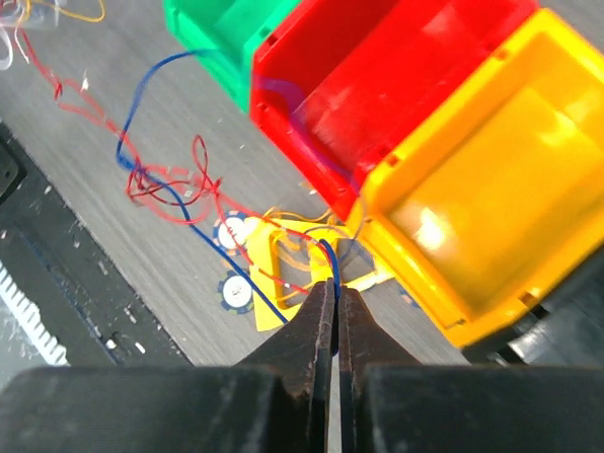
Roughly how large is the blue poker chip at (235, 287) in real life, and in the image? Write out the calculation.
Actual size ≈ 3.6 cm
Edges: (235, 273), (235, 313)
Size in pixels = 313 - 273 = 40 px
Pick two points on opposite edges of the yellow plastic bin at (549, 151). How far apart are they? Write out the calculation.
Actual size ≈ 12.0 cm
Edges: (447, 100), (589, 253)
Size in pixels = √((589 - 447)² + (253 - 100)²) = 209 px
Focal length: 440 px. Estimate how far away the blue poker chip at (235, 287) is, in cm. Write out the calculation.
Distance from the camera = focal length · actual size / size in pixels = 440 · 3.6 / 40 = 39.6 cm
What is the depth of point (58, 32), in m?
0.458
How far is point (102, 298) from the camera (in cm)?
42.9
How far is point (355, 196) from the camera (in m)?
0.298
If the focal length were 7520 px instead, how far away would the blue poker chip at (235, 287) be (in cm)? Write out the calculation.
Distance from the camera = focal length · actual size / size in pixels = 7520 · 3.6 / 40 = 676.8 cm
